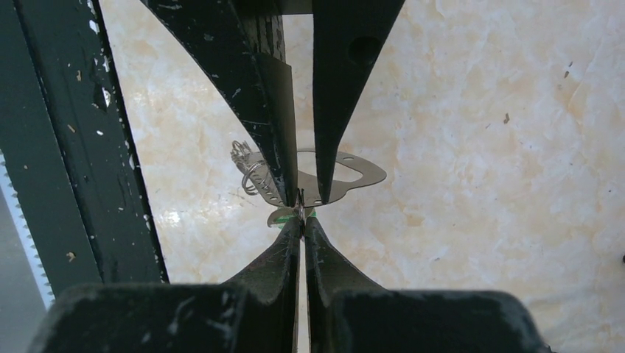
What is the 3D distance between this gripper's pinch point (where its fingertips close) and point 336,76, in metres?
0.081

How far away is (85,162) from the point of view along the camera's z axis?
0.310 metres

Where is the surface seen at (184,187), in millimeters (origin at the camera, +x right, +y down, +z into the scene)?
(-131, 9, 326)

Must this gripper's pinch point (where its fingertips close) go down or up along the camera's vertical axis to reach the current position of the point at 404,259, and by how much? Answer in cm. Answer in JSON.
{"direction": "down", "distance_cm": 7.3}

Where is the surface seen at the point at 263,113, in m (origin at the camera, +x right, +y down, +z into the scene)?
(-0.015, -0.020, 0.097)

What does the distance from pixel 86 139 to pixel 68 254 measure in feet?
0.405

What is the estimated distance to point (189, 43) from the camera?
0.248 feet

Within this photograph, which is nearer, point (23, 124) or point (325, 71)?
point (325, 71)

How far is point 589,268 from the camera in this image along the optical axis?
1.269ft

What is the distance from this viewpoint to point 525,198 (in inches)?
14.08

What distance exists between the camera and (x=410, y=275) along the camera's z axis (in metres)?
0.370

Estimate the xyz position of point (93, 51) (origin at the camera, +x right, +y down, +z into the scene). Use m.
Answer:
(-0.200, -0.117, 0.288)

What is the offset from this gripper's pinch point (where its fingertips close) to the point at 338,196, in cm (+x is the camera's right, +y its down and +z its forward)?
(3.1, -0.2, 18.5)

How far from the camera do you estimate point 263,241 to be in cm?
34.6

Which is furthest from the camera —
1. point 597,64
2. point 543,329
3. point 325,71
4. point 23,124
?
point 543,329

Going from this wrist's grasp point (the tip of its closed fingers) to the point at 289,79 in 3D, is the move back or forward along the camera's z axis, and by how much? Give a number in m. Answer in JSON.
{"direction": "back", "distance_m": 0.020}

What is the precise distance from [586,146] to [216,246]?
1.380 ft

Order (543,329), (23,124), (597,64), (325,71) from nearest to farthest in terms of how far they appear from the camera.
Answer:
(325,71)
(23,124)
(597,64)
(543,329)

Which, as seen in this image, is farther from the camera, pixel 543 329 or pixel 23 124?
pixel 543 329

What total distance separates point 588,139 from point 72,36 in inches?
20.84

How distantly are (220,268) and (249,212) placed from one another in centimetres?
7.3

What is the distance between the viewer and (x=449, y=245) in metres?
0.364

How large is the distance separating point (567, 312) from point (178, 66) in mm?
537

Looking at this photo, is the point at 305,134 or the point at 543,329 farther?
the point at 543,329

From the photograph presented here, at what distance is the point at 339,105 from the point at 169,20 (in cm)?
4.8

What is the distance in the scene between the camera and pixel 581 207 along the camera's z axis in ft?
1.201

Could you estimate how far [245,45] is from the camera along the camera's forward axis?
0.075 m
